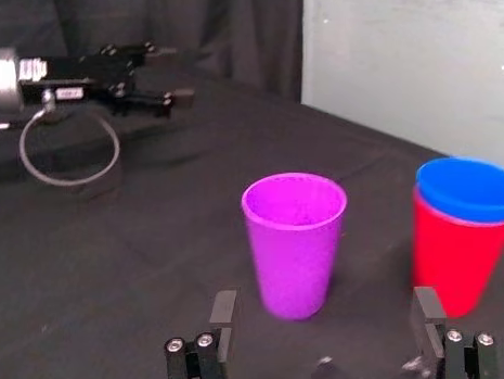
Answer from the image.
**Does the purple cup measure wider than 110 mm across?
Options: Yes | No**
No

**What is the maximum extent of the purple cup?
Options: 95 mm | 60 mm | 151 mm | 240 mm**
95 mm

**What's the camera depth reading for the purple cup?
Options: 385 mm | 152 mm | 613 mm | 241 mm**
241 mm

